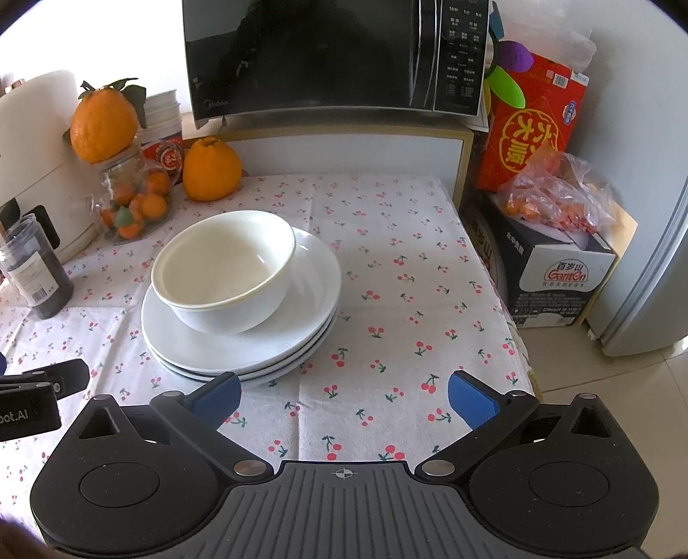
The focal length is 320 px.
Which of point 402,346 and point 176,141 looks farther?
point 176,141

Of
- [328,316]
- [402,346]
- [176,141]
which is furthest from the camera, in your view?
[176,141]

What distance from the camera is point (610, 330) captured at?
0.563 metres

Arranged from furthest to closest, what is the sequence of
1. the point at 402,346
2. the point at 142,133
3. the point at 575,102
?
the point at 575,102 → the point at 142,133 → the point at 402,346

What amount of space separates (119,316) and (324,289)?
0.224 meters

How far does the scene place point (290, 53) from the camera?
0.352 meters

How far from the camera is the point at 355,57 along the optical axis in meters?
0.362

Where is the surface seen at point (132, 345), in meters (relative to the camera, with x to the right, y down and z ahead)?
(-0.204, 0.046, 0.257)

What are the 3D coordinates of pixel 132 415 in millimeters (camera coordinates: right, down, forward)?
(-60, 34, 72)

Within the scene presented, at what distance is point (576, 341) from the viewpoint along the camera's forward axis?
642 millimetres

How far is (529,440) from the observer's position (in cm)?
7.5

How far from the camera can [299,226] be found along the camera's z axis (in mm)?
389

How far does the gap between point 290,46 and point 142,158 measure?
25.9 centimetres

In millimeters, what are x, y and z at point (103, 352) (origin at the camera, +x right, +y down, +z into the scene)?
(-237, 54, 246)

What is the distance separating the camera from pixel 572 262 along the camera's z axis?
529mm

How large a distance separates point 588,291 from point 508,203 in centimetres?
29.1

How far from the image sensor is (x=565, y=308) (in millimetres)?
627

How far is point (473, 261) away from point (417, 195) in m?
0.165

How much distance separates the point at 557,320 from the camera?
2.152 feet

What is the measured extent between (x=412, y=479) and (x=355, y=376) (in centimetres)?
19.5

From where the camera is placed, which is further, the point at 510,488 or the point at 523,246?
the point at 523,246

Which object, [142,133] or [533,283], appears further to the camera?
[533,283]
